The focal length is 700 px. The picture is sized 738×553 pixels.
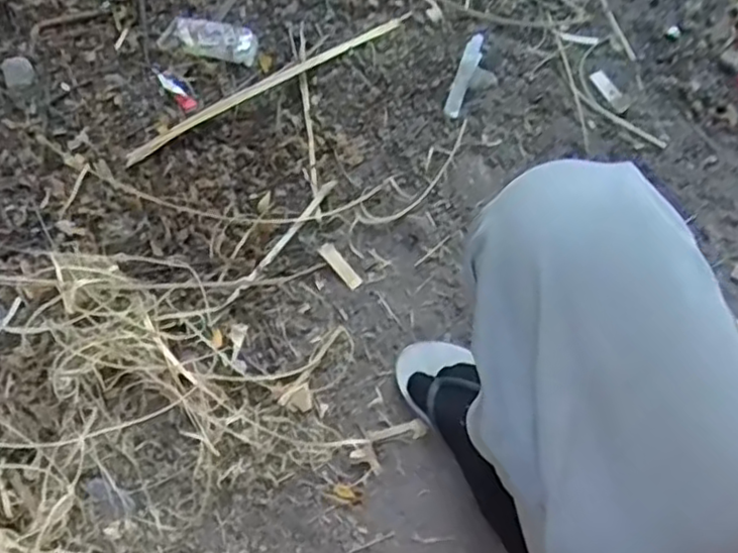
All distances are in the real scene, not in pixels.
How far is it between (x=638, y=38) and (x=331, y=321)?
659mm

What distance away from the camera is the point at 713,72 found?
101.9 centimetres

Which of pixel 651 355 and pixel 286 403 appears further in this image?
pixel 286 403

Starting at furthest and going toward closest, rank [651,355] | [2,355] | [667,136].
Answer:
[667,136] > [2,355] > [651,355]

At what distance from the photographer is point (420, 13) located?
107.9cm

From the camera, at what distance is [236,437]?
2.576ft

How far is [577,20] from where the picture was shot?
1.09 meters

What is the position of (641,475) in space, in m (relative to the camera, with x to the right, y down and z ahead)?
(0.133, 0.097, 0.342)

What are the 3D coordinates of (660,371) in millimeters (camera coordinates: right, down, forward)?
(139, 45, 333)

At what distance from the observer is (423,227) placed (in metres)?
0.92

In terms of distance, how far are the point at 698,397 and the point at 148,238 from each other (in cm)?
68.1

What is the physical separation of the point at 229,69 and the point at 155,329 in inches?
15.89

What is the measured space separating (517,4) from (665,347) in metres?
0.89

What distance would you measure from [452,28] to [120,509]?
2.632 ft

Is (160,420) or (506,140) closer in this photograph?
(160,420)

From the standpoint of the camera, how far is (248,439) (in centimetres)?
78.5

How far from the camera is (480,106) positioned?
993 millimetres

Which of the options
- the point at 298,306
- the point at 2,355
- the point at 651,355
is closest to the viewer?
the point at 651,355

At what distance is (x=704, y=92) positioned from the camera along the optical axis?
1.00 metres

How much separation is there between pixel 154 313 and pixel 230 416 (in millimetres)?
150

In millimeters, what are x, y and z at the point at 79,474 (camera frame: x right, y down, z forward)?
(-296, 203, 716)

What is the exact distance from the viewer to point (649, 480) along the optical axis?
0.34 metres
